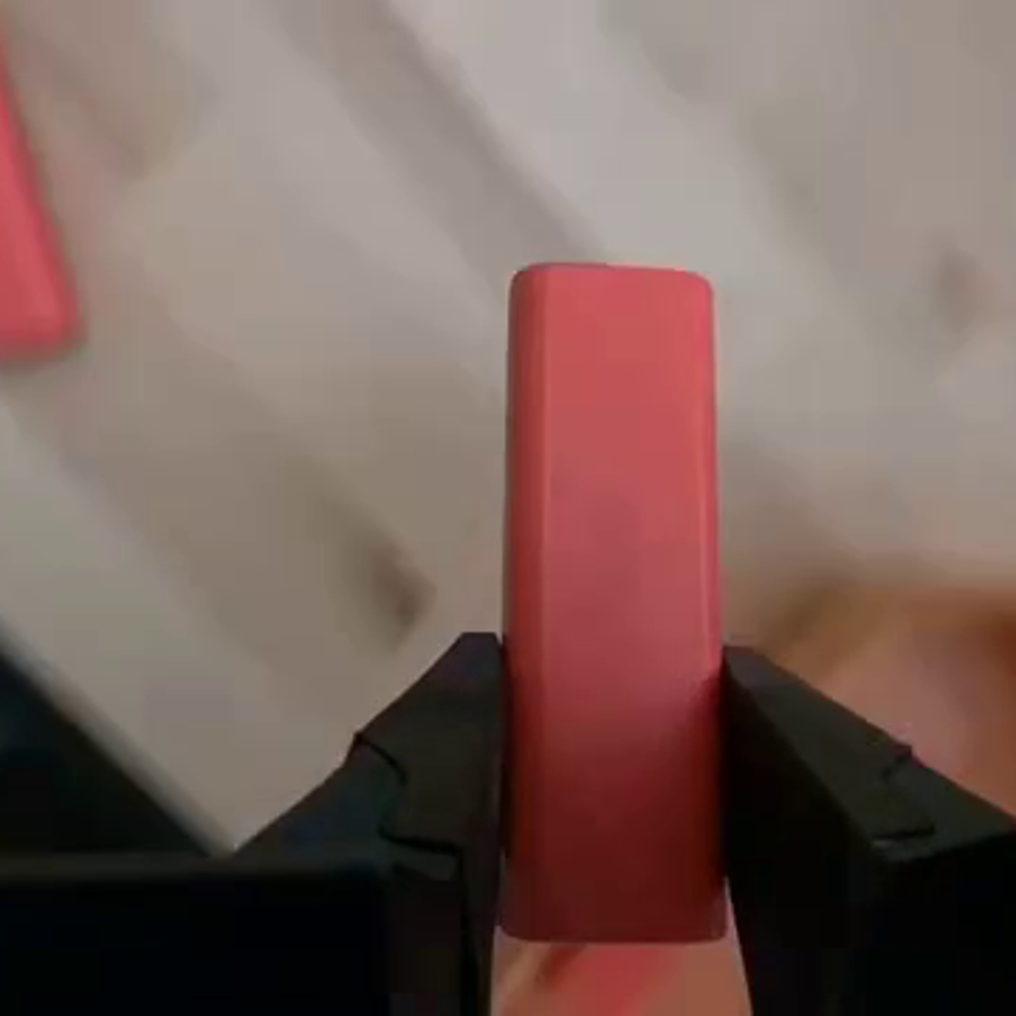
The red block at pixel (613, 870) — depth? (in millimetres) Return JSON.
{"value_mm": 91}

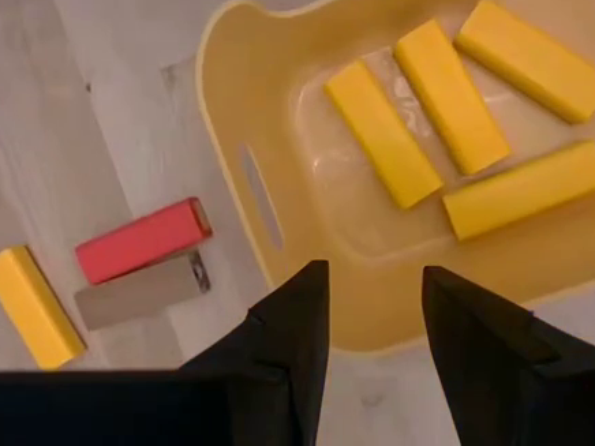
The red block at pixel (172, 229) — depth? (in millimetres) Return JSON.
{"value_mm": 242}

